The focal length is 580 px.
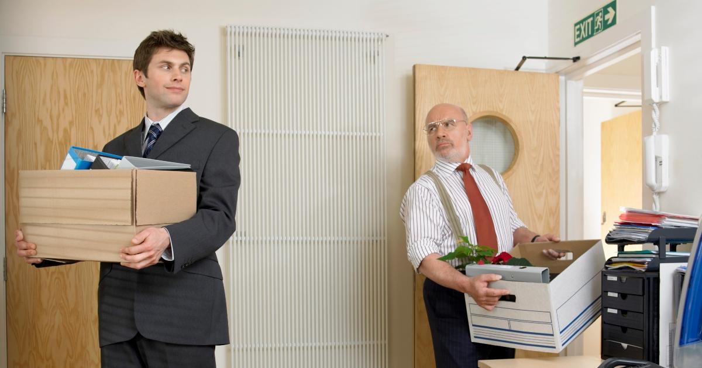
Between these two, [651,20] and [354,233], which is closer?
[651,20]

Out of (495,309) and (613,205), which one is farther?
(613,205)

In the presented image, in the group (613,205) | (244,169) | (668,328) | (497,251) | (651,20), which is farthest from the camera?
(613,205)

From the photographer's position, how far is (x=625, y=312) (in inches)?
65.4

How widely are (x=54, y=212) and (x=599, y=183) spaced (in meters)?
4.66

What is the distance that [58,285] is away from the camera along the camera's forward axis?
2947 mm

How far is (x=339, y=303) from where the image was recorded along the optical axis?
122 inches

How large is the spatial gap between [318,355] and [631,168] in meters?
3.21

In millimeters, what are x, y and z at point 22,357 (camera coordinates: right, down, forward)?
(-1660, 877, 2914)

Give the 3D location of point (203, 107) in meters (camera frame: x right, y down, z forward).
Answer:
(-0.78, -0.41, 3.07)

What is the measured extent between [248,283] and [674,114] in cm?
214

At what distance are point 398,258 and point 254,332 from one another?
34.6 inches

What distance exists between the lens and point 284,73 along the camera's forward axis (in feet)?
10.1

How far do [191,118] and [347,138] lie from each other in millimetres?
1557

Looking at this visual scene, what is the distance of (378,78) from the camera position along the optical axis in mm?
3176

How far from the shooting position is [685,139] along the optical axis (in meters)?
2.29

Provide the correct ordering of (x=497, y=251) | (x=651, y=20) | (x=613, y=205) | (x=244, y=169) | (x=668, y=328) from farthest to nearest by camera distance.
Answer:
(x=613, y=205)
(x=244, y=169)
(x=651, y=20)
(x=497, y=251)
(x=668, y=328)

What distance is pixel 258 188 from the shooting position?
9.99 ft

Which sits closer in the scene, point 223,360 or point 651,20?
point 651,20

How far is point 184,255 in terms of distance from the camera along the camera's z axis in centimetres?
141

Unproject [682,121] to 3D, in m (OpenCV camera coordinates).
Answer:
(1.33, -0.25, 2.30)

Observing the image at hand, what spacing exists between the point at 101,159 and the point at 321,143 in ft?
5.83

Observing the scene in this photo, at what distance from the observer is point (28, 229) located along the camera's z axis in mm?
1522
